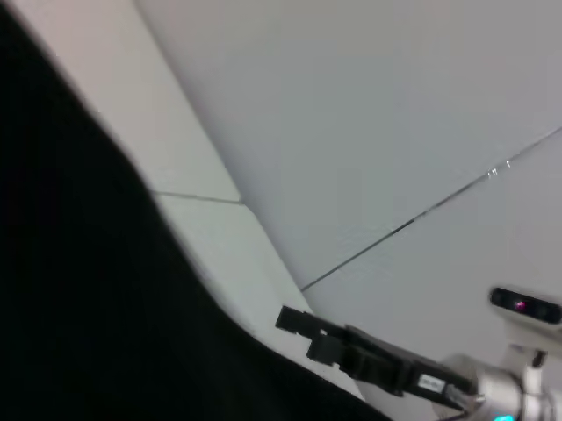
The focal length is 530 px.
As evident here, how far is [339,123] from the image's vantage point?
0.81 meters

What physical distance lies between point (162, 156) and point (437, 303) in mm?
425

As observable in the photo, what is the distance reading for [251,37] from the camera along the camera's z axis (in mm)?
857

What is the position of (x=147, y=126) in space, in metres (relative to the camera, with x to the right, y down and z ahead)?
(-0.163, -0.113, 0.691)

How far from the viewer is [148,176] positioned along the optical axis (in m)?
0.61

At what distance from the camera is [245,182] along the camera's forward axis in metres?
0.86

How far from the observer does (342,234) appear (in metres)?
0.80

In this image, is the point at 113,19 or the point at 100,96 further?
the point at 113,19

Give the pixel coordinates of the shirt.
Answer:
[80, 290]

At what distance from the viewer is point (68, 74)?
0.59 m

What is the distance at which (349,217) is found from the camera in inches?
31.44

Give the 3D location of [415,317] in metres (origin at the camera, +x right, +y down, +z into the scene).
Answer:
(0.199, 0.146, 0.761)

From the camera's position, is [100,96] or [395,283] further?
[395,283]

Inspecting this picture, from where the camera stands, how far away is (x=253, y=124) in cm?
85.6

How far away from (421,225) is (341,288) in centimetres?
14.9

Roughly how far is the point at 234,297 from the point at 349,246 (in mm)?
250

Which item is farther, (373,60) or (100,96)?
(373,60)

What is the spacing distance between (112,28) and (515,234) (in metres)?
0.63
